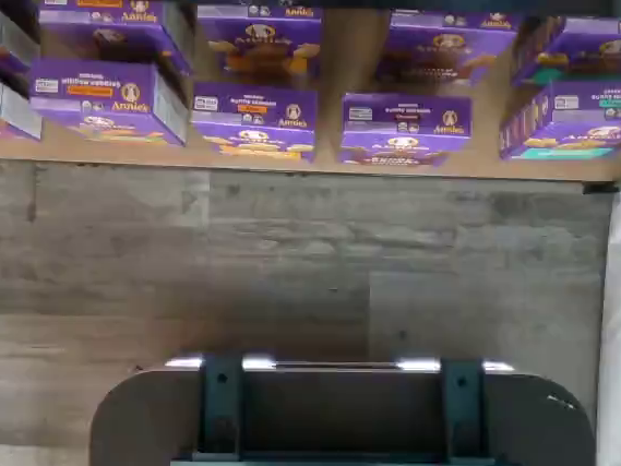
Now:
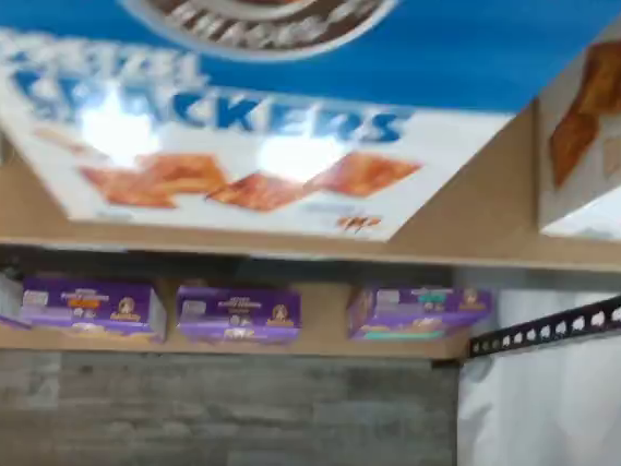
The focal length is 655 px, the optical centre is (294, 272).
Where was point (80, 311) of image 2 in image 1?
[249, 117]
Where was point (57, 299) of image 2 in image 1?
[227, 104]
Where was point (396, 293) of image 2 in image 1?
[575, 98]
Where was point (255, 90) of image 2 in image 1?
out of view
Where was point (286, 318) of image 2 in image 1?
[456, 124]
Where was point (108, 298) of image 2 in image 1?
[275, 104]
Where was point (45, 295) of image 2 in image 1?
[214, 100]
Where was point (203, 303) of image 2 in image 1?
[369, 110]
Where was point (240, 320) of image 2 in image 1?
[408, 127]
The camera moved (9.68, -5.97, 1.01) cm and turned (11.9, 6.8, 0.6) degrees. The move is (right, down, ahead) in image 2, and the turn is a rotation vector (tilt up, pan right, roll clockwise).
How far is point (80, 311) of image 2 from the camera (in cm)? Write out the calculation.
In image 1: (249, 117)
Lens distortion: small
With the camera's turn undone = (249, 117) rotated by (-11.9, -6.8, -0.6) degrees = (171, 256)
Shift in x = 171 - 80 = 91 px
Pixels from centre = 171 - 294 = -123 px
Depth = (focal length * move right - pixels from centre * move ahead) / shift = (655 * 9.68 - (-123) * 1.01) / 91 = (6340.4 - (-124.23)) / 91 = 6464.63 / 91 = 71.0 cm
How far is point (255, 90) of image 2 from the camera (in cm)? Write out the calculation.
In image 1: out of view, so can't triangulate
Estimated depth: about 16.2 cm
